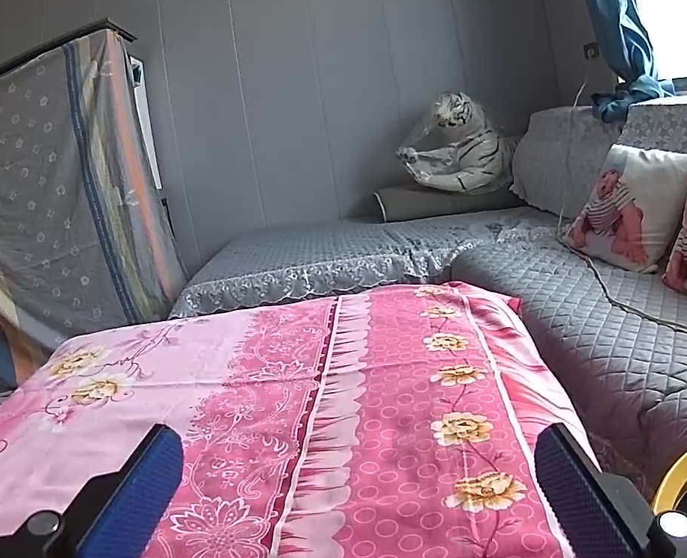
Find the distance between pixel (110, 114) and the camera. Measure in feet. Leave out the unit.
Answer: 5.7
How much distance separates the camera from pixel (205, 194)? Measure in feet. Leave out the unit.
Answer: 7.8
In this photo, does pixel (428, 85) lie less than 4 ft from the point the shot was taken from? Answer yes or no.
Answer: no
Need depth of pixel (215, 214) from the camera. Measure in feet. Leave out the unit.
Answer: 7.9
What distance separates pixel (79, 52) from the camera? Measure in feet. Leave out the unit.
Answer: 5.4
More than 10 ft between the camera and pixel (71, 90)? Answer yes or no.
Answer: no
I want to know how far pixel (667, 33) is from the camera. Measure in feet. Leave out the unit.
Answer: 4.7
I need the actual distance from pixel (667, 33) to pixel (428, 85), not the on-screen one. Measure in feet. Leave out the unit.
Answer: 4.3
